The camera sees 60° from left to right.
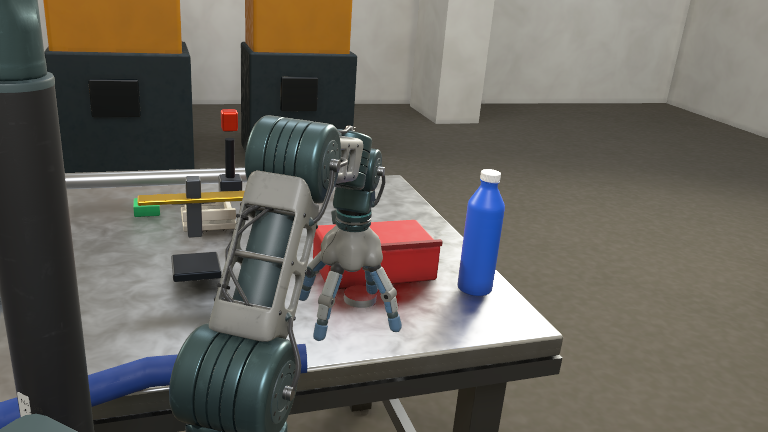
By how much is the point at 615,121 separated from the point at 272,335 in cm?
683.4

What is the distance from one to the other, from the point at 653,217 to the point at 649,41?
4.006 m

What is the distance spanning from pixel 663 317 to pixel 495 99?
14.740 feet

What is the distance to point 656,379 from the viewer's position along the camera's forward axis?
8.933ft

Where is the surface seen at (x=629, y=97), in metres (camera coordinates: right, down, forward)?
(2.891, -1.396, 7.885)

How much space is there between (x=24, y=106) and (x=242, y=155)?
15.330ft

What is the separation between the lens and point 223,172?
1900 millimetres

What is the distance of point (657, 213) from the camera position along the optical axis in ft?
14.824

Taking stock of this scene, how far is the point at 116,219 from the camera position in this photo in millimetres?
1730

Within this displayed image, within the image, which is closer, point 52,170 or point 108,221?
point 52,170

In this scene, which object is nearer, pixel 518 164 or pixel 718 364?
pixel 718 364

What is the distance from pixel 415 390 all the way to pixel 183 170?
0.971 m

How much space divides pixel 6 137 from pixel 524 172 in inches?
192.75

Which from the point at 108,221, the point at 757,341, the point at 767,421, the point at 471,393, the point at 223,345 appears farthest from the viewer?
the point at 757,341

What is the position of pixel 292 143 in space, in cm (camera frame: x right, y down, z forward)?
(-10.4, -8.2, 75.8)

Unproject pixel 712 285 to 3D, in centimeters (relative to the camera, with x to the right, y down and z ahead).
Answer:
(174.8, 37.0, 356.2)

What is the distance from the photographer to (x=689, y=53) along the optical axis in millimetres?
7692

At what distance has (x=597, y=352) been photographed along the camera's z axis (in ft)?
9.437

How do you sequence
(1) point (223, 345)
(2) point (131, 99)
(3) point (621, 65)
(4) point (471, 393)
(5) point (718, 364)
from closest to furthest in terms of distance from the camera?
(1) point (223, 345), (4) point (471, 393), (5) point (718, 364), (2) point (131, 99), (3) point (621, 65)

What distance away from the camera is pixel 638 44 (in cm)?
764.1

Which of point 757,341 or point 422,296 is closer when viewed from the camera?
point 422,296

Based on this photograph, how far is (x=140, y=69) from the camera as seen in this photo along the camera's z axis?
4.219m

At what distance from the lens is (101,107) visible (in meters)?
4.204
